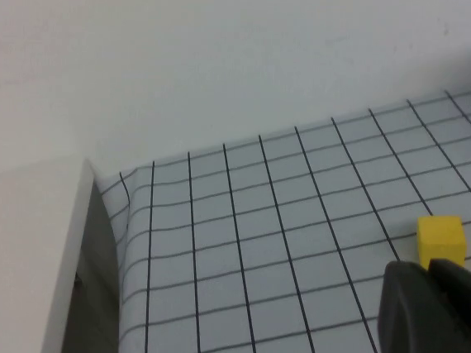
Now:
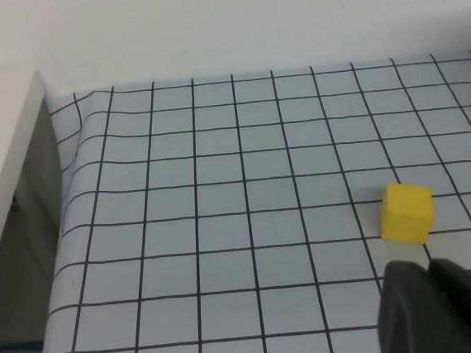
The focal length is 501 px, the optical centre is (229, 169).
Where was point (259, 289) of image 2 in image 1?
[309, 332]
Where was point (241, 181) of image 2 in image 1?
[280, 231]
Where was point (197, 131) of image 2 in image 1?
[233, 191]
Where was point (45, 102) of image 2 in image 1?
[95, 183]
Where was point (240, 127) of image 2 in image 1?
[273, 182]
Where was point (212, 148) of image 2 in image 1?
[249, 204]
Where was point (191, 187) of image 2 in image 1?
[234, 243]
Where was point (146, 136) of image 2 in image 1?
[188, 202]
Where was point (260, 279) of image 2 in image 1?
[309, 322]
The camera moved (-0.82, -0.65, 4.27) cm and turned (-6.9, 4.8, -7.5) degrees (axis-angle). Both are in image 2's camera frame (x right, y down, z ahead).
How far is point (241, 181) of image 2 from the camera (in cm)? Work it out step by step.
In image 1: (280, 231)
Lens distortion: small
Corrected for the turn = (280, 231) rotated by (6.9, -4.8, 7.5) degrees = (233, 174)
Parallax in x = 233 − 241 = -8 px, too small to triangulate
Estimated depth ≈ 52.7 cm
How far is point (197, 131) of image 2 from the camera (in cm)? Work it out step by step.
In image 1: (233, 191)
Lens distortion: small
Corrected for the turn = (233, 191) rotated by (6.9, -4.8, 7.5) degrees = (192, 128)
Parallax in x = 192 − 197 = -5 px, too small to triangulate
Estimated depth ≈ 59.2 cm
